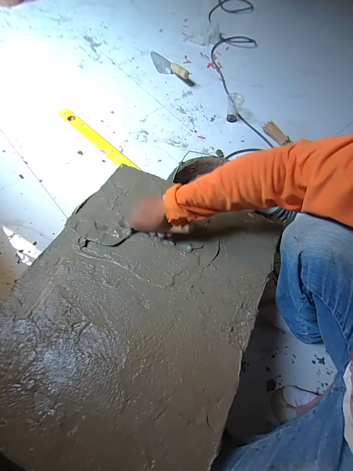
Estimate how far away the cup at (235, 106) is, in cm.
94.0
